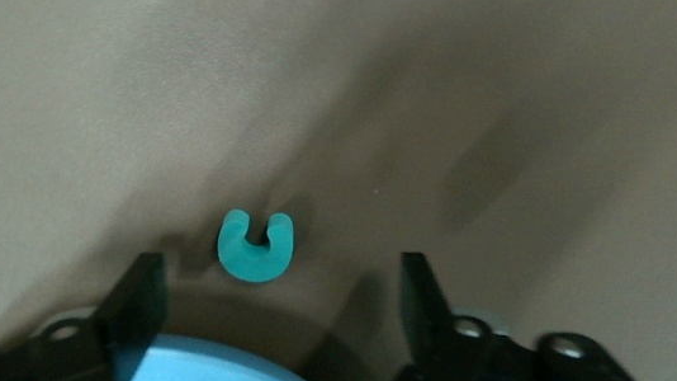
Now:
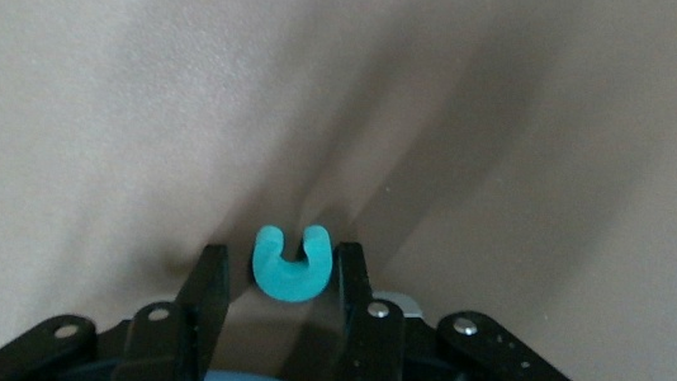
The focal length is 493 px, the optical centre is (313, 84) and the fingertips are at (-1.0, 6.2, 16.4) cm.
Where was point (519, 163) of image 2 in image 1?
[504, 167]
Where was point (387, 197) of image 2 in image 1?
[375, 197]
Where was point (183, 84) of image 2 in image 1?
[197, 69]
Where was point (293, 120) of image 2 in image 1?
[296, 115]
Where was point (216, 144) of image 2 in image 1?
[221, 128]
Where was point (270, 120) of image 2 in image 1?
[275, 112]
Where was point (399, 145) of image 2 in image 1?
[394, 147]
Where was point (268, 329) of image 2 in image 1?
[226, 301]
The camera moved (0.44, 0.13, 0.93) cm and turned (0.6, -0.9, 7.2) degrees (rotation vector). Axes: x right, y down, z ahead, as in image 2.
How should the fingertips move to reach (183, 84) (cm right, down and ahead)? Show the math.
In image 1: (197, 69)
Lens distortion: small
Without the rotation = (197, 69) rotated by (-0.6, 0.9, -7.2) degrees = (204, 88)
Disparity in x = 204 - 183 = 21 px
Pixels from centre = 204 - 313 = -109 px
Depth = (focal length * move right - pixels from centre * move ahead) / disparity = (493 * 0.44 - (-109) * 0.93) / 21 = (216.92 - (-101.37)) / 21 = 318.29 / 21 = 15.2 cm
Right of the camera = (x - centre x) * depth / focal length = (183 - 313) * 15.2 / 493 = -4.0 cm
Down from the camera = (y - centre y) * depth / focal length = (84 - 84) * 15.2 / 493 = 0.0 cm
Offset = (right, down, depth) - fingertips = (-4.0, 0.0, 15.2) - (-1.0, 6.2, 16.4) = (-3.0, -6.2, -1.2) cm
If I closed now, would that point be between the fingertips? no
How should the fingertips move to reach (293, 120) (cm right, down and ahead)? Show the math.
In image 1: (296, 115)
Lens distortion: small
Without the rotation = (296, 115) rotated by (-0.6, 0.9, -7.2) degrees = (308, 122)
Disparity in x = 308 - 293 = 15 px
Pixels from centre = 308 - 313 = -5 px
Depth = (focal length * move right - pixels from centre * move ahead) / disparity = (493 * 0.44 - (-5) * 0.93) / 15 = (216.92 - (-4.65)) / 15 = 221.57 / 15 = 14.8 cm
Right of the camera = (x - centre x) * depth / focal length = (293 - 313) * 14.8 / 493 = -0.6 cm
Down from the camera = (y - centre y) * depth / focal length = (120 - 84) * 14.8 / 493 = 1.1 cm
Offset = (right, down, depth) - fingertips = (-0.6, 1.1, 14.8) - (-1.0, 6.2, 16.4) = (0.4, -5.1, -1.6) cm
If I closed now, would that point be between the fingertips? no
